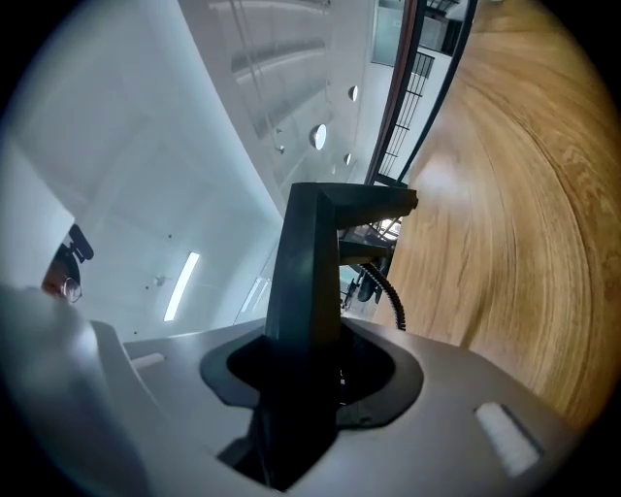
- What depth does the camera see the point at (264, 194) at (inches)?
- I'd estimate 83.5 inches.
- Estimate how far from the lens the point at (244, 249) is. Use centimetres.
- Depth: 322.3 centimetres.
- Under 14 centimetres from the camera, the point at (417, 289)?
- No
